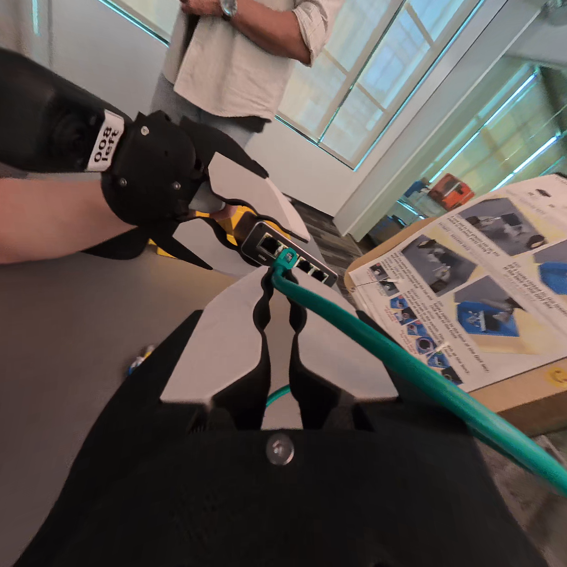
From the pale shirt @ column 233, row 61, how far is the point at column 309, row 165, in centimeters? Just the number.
236.8
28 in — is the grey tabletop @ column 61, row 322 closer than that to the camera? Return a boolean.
True
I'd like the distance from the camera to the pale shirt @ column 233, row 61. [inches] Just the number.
34.3
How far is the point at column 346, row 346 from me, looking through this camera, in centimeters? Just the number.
8.0
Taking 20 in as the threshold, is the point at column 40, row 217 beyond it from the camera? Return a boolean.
False
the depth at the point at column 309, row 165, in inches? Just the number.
120.8
